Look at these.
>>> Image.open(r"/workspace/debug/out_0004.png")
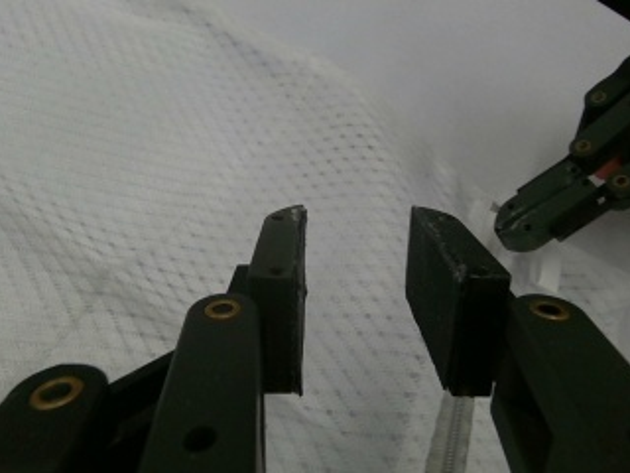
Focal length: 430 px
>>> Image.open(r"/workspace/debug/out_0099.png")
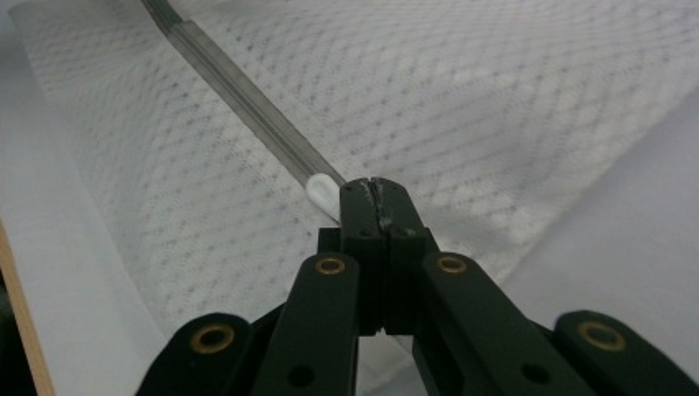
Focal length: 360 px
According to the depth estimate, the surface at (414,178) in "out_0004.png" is 21.6 centimetres from the camera.
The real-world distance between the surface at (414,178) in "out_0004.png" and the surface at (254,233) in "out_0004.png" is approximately 8.9 centimetres.
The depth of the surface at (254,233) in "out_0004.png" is 17.6 centimetres.
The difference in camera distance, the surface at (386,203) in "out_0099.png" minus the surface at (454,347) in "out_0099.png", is 3.2 centimetres.
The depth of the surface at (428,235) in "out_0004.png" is 9.5 centimetres.
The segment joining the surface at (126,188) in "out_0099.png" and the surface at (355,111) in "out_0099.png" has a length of 10.7 centimetres.
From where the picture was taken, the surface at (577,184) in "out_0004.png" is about 17.0 centimetres away.
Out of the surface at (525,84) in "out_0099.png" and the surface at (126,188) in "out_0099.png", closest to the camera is the surface at (525,84) in "out_0099.png".
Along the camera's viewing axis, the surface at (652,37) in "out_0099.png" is 13.1 centimetres out.
